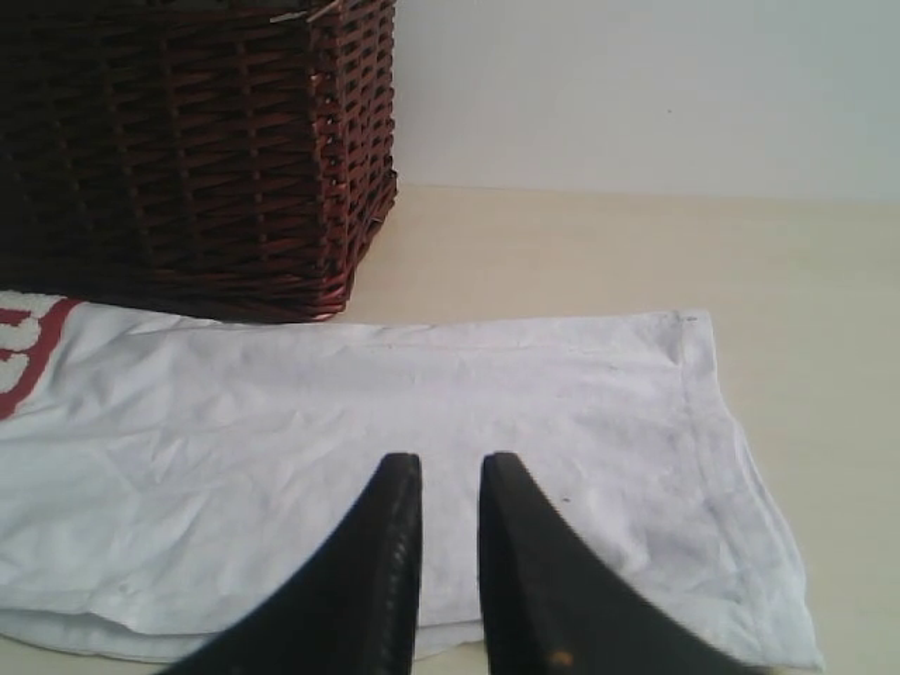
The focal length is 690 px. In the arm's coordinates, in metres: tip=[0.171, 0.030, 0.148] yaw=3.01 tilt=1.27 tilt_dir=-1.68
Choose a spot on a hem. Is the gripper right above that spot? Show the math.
Hem: at (710, 421)
Where the gripper would land: below the picture
Gap right in the picture ≈ 0.143 m
Gap up in the picture ≈ 0.195 m
Picture right, in the arm's axes = (cos(yaw), sin(yaw)) = (cos(3.01), sin(3.01)) = (-0.991, 0.131)
Picture up, in the arm's axes = (-sin(yaw), cos(yaw)) = (-0.131, -0.991)
Move = gap right × picture right + gap up × picture up = 0.143 × (-0.991, 0.131) + 0.195 × (-0.131, -0.991) = (-0.167, -0.175) m
Target = tip + move = (0.171, 0.030) + (-0.167, -0.175) = (0.004, -0.145) m
Length of the move = √((-0.167)² + (-0.175)²) = 0.242 m
Lined up (within 0.02 m)? 0.242 ≥ 0.02, so no
